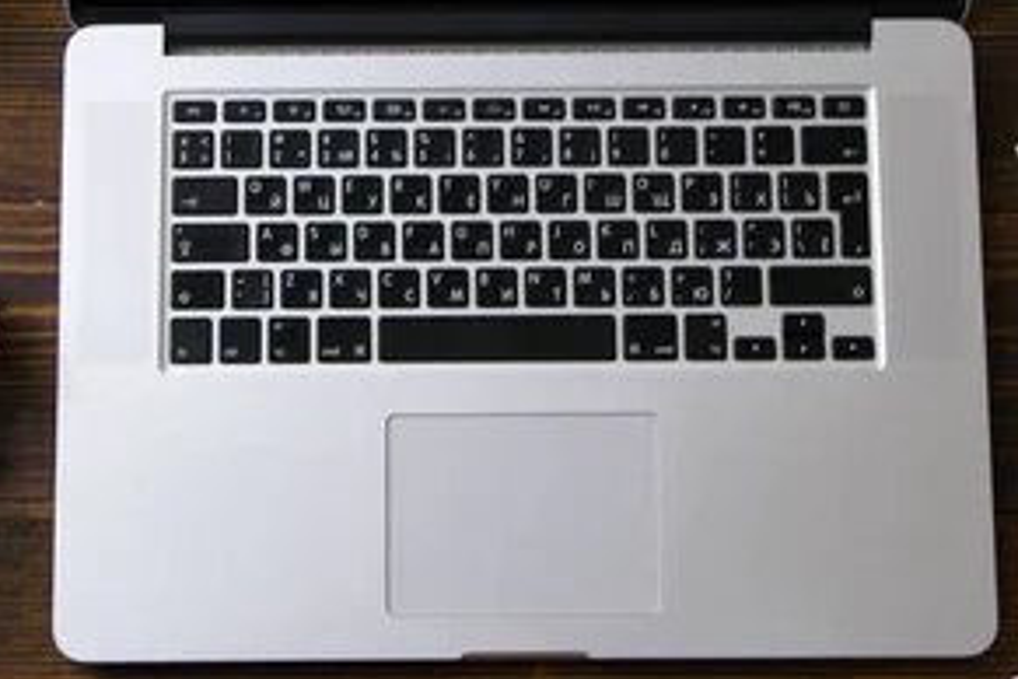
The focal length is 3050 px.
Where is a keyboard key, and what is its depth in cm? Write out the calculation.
Pixel: (498, 337)
Endpoints: (379, 337), (617, 337)
Size in the image = 617 - 379 = 238 px
Actual size: about 9.2 cm
Depth = focal length * actual size / size in the image = 3050 * 9.2 / 238 = 117.9 cm
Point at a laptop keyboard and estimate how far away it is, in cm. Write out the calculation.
Pixel: (522, 232)
Endpoints: (173, 225), (872, 232)
Size in the image = sqrt((872 - 173)^2 + (232 - 225)^2) = 699 px
Actual size: about 27.1 cm
Depth = focal length * actual size / size in the image = 3050 * 27.1 / 699 = 118.2 cm
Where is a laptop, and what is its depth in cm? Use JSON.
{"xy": [515, 40], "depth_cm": 119.8}
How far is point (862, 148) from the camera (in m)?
1.190
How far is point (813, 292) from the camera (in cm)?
117.7
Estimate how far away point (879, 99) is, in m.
1.192
